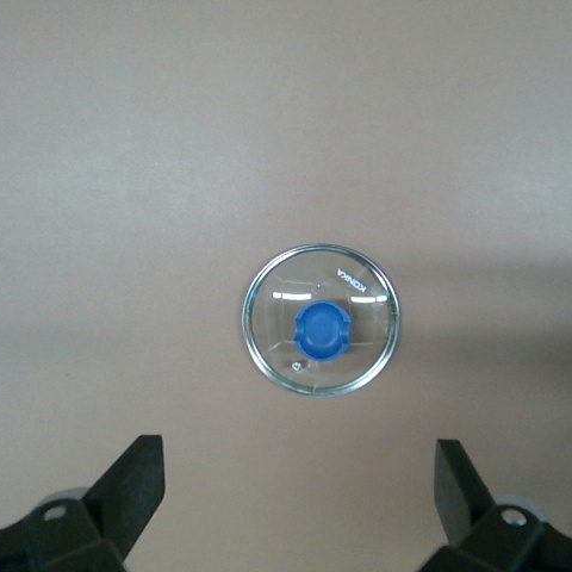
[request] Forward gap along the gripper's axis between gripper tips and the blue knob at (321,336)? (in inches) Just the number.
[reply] 11.6
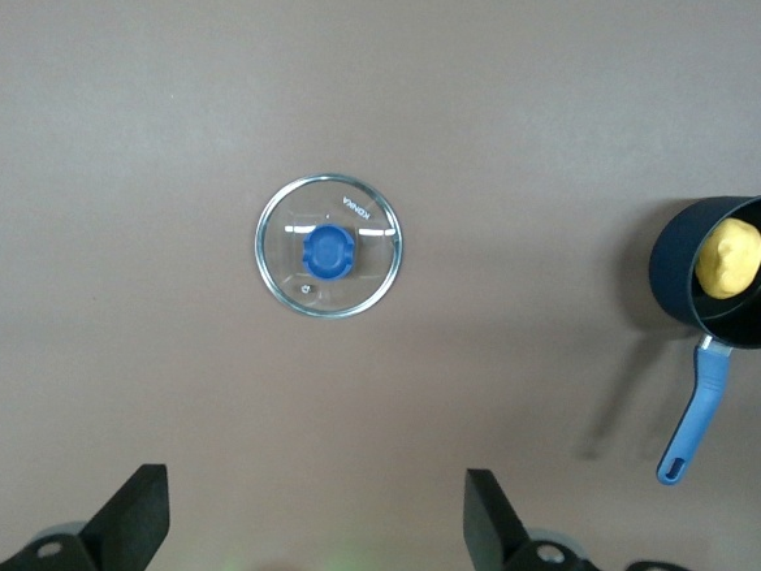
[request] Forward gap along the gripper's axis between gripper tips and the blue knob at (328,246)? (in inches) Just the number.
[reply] 15.3
